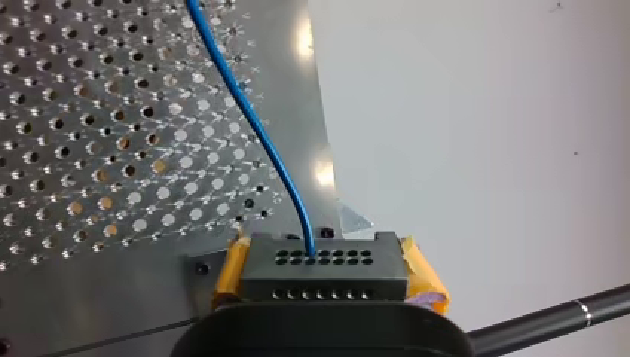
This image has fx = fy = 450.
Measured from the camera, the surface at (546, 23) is 105.4 cm away.
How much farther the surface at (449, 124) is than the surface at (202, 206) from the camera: 65.9 cm.
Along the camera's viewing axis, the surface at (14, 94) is 30.4 cm out.
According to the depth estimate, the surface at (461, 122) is 100.6 cm from the camera.
